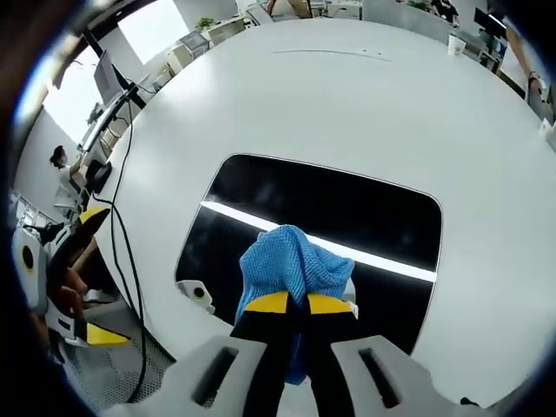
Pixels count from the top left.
From the camera, how far is the spot at (234, 255)? 14.9 centimeters.
From the camera, how far is the spot at (387, 272)? 11.7 centimeters.
From the camera, how far is the spot at (274, 209)? 15.6 centimeters.
